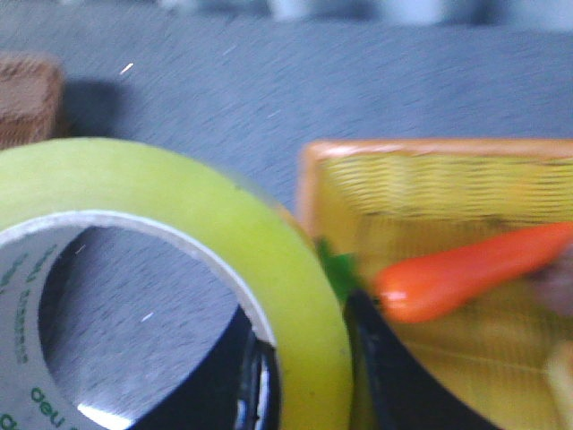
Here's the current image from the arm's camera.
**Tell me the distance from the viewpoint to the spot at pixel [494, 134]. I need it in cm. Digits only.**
36.5

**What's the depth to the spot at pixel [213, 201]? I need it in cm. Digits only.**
8.1

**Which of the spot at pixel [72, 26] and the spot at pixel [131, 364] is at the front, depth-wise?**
spot at pixel [131, 364]

